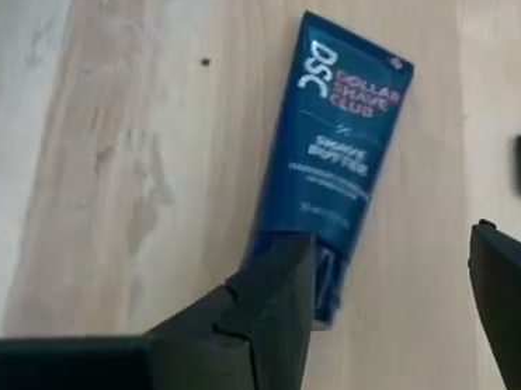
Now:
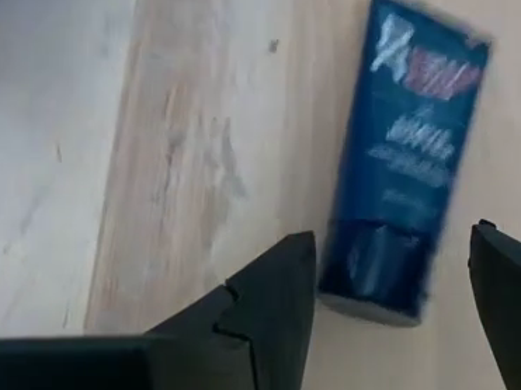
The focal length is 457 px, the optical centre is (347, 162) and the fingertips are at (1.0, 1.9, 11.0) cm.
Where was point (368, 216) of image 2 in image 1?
[288, 227]
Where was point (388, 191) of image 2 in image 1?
[304, 204]
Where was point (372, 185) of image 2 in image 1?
[293, 198]
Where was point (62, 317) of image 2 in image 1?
out of view
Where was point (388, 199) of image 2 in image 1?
[304, 212]
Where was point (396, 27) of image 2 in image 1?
[324, 47]
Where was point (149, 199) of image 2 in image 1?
[76, 209]
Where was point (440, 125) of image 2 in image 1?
[361, 140]
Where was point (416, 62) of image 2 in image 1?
[342, 80]
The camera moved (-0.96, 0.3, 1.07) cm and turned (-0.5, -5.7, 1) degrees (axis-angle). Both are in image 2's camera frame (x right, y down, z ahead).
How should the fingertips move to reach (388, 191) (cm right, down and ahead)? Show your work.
In image 1: (304, 204)
Lens distortion: small
With the camera's turn undone = (304, 204) rotated by (0.5, 5.7, -1) degrees = (350, 200)
Disparity in x = 350 − 388 = -38 px
Pixels from centre = 350 − 347 = 3 px
Depth = (focal length × move right − pixels from centre × move ahead) ÷ disparity = (457 × (-0.96) − 3 × 1.07) ÷ (-38) = (-438.72 − 3.21) ÷ (-38) = -441.93 ÷ (-38) = 11.6 cm
Right of the camera = (x − centre x) × depth ÷ focal length = (388 − 347) × 11.6 ÷ 457 = 1.0 cm
Down from the camera = (y − centre y) × depth ÷ focal length = (191 − 162) × 11.6 ÷ 457 = 0.7 cm
From the fingertips = (right, down, depth) − fingertips = (1.0, 0.7, 11.6) − (1.0, 1.9, 11.0) = (0.0, -1.2, 0.6) cm
Between the fingers? maybe
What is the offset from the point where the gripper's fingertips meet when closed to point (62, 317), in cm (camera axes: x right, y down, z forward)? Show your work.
In image 1: out of view, so can't triangulate
Depth ≈ 11.2 cm
Right of the camera ≈ -7.1 cm
Down from the camera ≈ 3.9 cm
From the fingertips = (right, down, depth) − fingertips = (-7.1, 3.9, 11.2) − (1.0, 1.9, 11.0) = (-8.1, 2.0, 0.2) cm
Between the fingers? no
